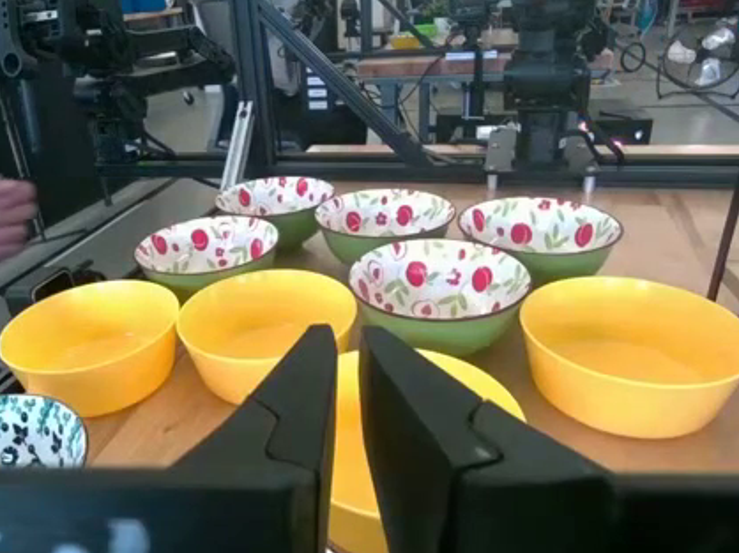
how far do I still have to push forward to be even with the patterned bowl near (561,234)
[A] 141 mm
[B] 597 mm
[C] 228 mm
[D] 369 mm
D
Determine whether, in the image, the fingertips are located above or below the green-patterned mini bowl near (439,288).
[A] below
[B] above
A
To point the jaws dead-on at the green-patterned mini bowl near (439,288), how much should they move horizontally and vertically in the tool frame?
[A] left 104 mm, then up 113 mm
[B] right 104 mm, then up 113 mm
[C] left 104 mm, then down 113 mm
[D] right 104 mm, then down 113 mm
D
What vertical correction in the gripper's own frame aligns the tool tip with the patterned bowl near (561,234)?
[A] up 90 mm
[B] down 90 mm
B
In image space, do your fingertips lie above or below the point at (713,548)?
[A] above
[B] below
A
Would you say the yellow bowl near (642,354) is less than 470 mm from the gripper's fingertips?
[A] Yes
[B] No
A
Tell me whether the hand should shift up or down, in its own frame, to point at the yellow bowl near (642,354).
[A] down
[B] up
A
